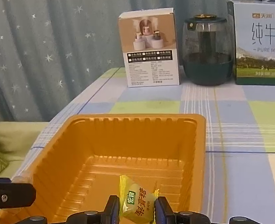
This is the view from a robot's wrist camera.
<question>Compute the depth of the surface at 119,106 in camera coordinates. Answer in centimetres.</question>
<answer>54.9</answer>
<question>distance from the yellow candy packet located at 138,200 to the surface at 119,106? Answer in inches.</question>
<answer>16.5</answer>
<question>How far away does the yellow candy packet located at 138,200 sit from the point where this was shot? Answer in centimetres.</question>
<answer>13.5</answer>
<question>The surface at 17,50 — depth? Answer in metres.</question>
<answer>0.977</answer>
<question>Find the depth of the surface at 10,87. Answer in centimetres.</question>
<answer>103.9</answer>
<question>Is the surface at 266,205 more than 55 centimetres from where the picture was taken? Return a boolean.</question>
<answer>false</answer>
